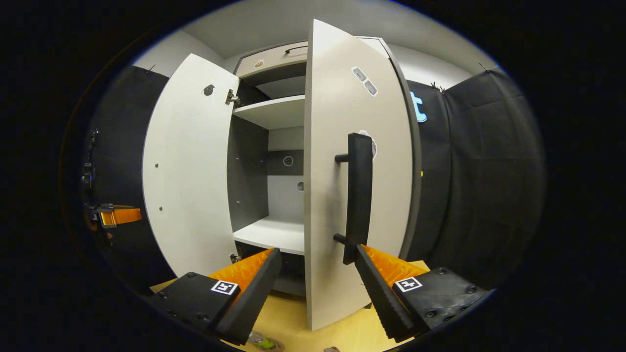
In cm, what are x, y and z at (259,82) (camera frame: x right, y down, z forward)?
(-19.9, -40.8, 44.3)

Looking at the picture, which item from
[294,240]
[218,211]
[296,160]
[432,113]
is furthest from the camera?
[432,113]

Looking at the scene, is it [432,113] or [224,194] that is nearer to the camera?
[224,194]

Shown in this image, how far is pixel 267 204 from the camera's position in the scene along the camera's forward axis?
0.65m

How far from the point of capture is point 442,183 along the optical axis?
743mm

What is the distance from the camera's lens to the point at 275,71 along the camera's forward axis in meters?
0.38

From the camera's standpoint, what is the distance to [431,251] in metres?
0.77

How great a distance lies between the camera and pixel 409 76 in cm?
75.0

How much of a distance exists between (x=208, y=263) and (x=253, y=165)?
16.20 inches

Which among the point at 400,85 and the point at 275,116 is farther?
the point at 275,116

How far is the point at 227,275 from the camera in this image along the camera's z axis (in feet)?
0.27

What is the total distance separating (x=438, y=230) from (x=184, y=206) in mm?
1283

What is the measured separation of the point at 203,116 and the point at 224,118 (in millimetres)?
81

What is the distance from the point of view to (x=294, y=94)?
578 millimetres

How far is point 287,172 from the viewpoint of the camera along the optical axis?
0.62 m

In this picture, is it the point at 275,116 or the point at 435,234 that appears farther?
the point at 435,234

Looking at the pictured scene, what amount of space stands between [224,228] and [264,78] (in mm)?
571

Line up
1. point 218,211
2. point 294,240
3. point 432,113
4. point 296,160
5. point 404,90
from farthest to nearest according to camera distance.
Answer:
1. point 432,113
2. point 296,160
3. point 294,240
4. point 218,211
5. point 404,90

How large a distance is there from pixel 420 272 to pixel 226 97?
563mm

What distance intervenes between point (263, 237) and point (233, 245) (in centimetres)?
10.8

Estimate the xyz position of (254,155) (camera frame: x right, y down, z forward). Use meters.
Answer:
(-0.222, -0.103, 0.546)

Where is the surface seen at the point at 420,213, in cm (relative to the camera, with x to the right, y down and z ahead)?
(65.8, 23.5, 78.6)

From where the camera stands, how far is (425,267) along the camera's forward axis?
0.58m
